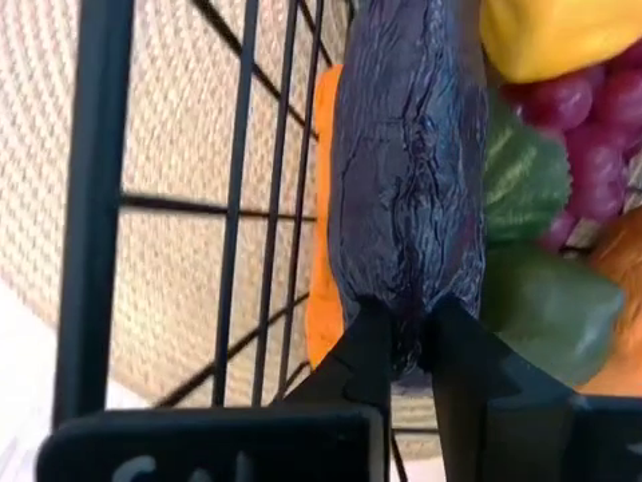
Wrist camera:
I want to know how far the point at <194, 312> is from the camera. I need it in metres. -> About 0.174 metres
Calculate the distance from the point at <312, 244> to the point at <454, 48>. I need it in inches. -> About 3.9 inches
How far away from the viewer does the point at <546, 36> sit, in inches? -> About 4.1 inches
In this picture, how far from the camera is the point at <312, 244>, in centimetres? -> About 17.4 centimetres
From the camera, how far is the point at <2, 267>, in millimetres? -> About 168 millimetres
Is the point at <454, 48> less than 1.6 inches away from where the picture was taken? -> No
